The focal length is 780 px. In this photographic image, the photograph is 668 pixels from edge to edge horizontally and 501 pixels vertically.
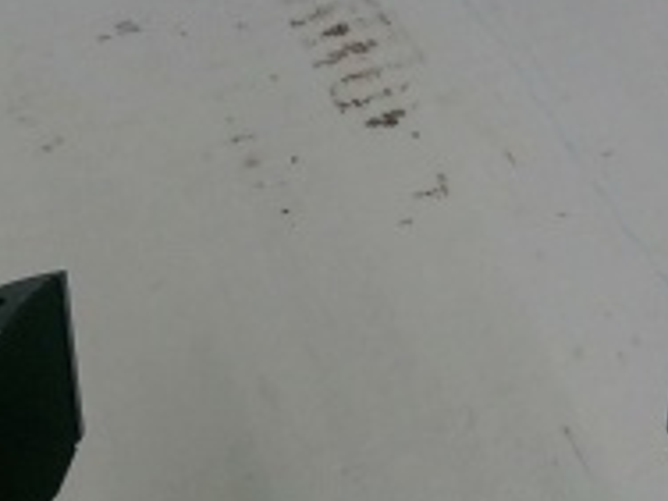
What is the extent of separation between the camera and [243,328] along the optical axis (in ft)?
0.780

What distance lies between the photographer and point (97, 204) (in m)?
0.250

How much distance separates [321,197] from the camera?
0.266 m

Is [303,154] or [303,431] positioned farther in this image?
[303,154]

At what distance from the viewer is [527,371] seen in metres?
0.248

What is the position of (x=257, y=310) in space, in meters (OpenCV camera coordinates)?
(-0.024, 0.019, 0.242)

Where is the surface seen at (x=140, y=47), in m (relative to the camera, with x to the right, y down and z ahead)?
(-0.072, -0.075, 0.284)

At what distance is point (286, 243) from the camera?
0.837 feet

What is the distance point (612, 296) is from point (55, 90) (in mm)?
206

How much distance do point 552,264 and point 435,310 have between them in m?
0.047

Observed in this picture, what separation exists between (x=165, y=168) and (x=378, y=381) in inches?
3.97

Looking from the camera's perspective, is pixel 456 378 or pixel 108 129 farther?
pixel 108 129

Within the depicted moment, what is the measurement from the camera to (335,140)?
279mm

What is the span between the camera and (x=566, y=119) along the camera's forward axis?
11.91 inches

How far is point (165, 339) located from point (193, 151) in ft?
0.231

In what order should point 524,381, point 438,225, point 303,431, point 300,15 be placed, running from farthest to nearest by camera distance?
point 300,15, point 438,225, point 524,381, point 303,431

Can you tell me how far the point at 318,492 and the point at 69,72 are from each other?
0.169m

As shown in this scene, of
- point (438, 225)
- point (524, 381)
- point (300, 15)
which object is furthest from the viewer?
point (300, 15)

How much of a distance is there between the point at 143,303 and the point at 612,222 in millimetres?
167

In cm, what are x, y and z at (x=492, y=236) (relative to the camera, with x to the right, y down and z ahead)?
(5.4, -0.5, 27.0)

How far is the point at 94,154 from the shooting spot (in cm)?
25.9

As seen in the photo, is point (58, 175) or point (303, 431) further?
point (58, 175)

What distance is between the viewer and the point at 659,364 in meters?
0.257
